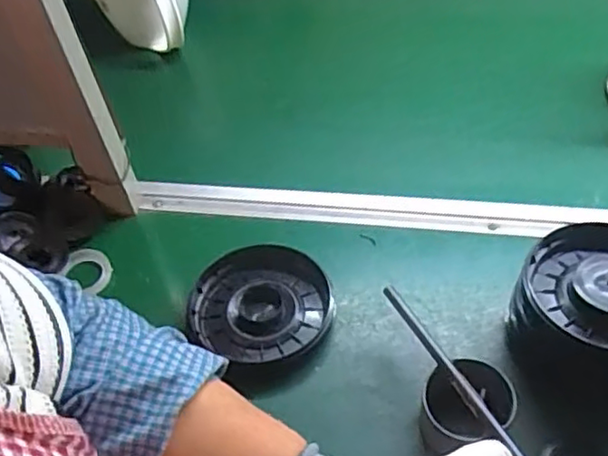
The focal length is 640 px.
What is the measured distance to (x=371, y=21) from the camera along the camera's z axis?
0.879 metres

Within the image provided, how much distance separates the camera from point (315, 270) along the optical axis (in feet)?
2.134

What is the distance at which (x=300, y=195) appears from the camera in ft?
2.348

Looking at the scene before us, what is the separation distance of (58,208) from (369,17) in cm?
47.7

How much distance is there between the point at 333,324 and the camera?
1.998 ft

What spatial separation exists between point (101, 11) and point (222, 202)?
1.042 feet

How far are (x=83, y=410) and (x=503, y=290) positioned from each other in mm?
439

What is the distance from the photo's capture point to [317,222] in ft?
2.308

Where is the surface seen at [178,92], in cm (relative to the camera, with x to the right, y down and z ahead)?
(-16.7, -17.9, 88.2)

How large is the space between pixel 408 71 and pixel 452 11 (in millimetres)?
123

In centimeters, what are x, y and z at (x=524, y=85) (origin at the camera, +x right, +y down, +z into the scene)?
(27.9, -17.6, 80.9)

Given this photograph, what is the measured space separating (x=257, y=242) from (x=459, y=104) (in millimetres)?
315

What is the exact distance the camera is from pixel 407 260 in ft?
2.216

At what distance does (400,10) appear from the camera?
876 millimetres

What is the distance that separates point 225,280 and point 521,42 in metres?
0.516

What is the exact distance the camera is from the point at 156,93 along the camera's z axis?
0.877 metres

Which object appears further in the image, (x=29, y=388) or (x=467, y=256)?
(x=467, y=256)

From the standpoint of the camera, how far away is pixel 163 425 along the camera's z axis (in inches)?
13.83

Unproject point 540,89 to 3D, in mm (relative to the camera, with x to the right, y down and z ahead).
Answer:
(299, -172, 808)
